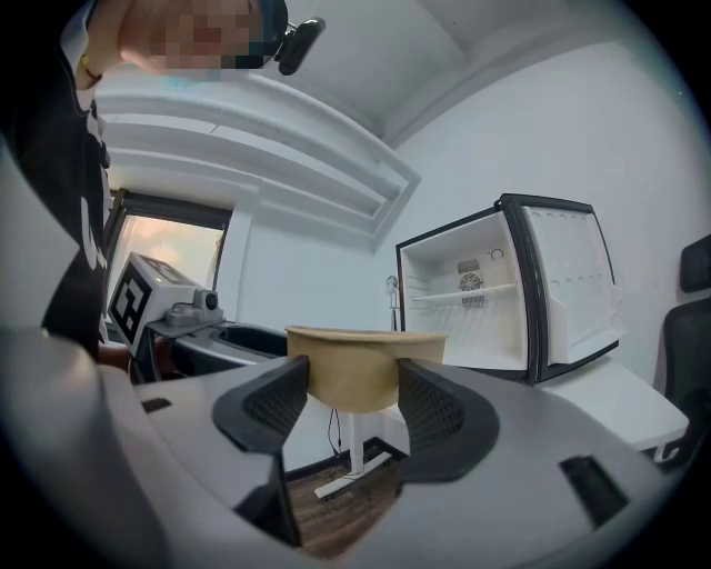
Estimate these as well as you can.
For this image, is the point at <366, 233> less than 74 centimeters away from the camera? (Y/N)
N
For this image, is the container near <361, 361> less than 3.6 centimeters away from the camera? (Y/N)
N
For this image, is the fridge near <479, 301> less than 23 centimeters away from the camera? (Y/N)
N
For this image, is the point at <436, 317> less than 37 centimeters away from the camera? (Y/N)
N
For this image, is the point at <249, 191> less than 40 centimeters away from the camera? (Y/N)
N
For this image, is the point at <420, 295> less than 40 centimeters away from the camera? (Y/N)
N
